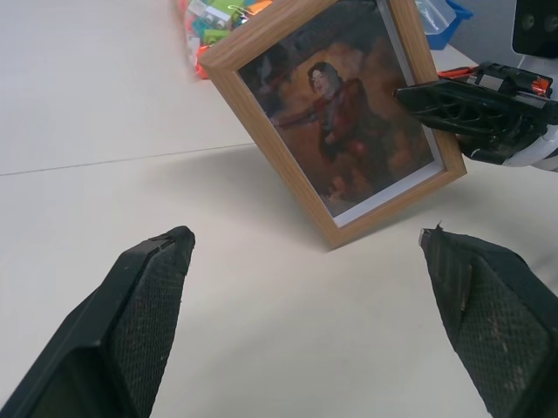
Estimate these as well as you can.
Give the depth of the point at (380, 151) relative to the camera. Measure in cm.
26.1 cm.
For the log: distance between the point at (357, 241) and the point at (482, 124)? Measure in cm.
12.8 cm.
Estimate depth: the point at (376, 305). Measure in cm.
25.6 cm.
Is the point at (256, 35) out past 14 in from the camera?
No.
